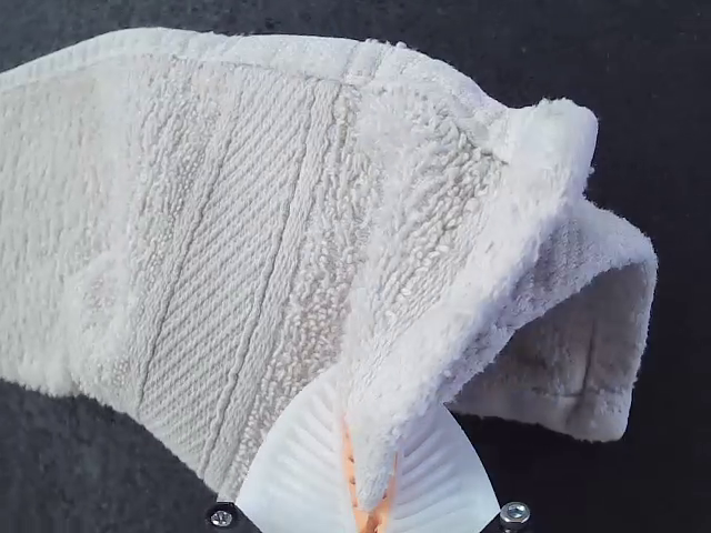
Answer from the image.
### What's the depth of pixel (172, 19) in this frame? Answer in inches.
7.0 inches

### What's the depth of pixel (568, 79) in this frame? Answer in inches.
5.6 inches

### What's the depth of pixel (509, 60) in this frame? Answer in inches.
5.8 inches

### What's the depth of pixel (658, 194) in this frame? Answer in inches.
5.3 inches

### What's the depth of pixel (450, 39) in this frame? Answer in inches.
6.0 inches

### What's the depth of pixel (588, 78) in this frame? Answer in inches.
5.5 inches

